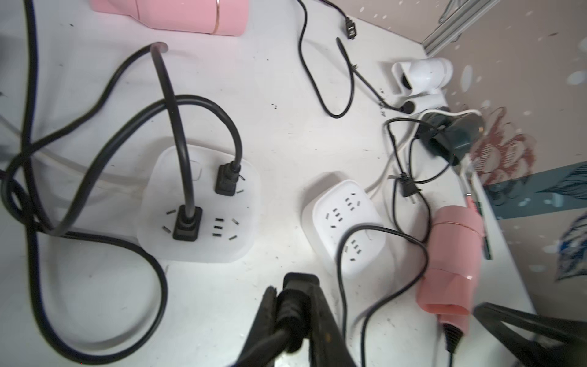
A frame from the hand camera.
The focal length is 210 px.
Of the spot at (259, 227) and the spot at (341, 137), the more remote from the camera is the spot at (341, 137).
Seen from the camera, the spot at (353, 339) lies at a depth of twenty-four centimetres.
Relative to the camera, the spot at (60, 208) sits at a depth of sixteen centimetres.
